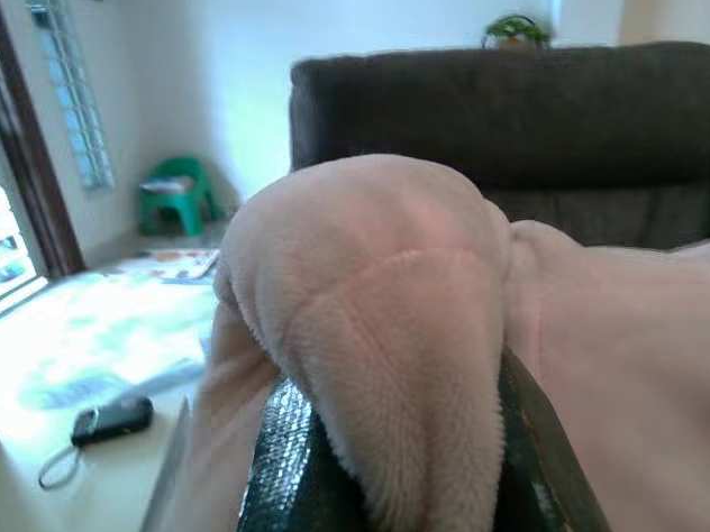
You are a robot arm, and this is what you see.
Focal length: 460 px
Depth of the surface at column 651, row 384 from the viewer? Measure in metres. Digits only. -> 0.094
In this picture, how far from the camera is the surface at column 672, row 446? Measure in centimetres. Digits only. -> 8.6
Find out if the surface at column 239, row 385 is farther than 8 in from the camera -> Nope
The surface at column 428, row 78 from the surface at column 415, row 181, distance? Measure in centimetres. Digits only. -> 70.2
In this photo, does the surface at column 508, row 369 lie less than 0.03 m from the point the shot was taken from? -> Nope
